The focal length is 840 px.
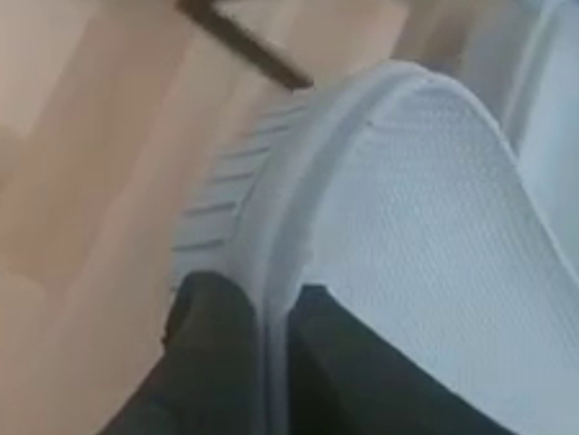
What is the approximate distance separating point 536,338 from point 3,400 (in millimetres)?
239

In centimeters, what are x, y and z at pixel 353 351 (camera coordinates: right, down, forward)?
(0.6, 1.3, 8.5)

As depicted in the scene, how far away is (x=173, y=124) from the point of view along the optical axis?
367 mm

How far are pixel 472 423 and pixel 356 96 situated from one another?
6.5cm

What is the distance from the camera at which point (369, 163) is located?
12.6 centimetres

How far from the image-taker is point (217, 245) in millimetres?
113

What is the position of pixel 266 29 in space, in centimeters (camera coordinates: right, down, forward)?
(-1.2, -8.9, 39.6)

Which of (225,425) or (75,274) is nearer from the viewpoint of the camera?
(225,425)

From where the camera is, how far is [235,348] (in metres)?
0.084

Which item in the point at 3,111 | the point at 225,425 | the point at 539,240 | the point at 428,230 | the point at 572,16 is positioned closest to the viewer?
the point at 225,425

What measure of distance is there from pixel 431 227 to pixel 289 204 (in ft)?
0.117

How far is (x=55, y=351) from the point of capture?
343 mm

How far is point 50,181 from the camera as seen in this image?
1.082ft

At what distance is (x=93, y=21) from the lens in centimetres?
33.4

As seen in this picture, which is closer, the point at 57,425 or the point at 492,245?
the point at 492,245

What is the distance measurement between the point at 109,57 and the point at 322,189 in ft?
0.816

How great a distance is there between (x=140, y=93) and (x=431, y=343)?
9.51 inches

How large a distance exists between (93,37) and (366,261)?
240mm

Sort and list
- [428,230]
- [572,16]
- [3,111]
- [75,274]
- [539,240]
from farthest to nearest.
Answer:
1. [75,274]
2. [3,111]
3. [572,16]
4. [539,240]
5. [428,230]

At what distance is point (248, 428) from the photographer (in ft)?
0.227

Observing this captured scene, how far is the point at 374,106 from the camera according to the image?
0.410 feet

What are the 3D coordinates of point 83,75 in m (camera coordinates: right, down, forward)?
(-0.085, -0.058, 0.333)
